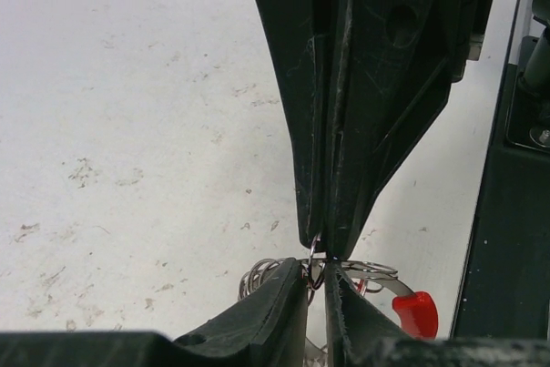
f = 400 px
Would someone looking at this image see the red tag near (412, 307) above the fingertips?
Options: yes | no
no
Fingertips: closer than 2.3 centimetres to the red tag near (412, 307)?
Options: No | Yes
No
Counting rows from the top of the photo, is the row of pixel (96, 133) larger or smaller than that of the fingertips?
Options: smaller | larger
smaller
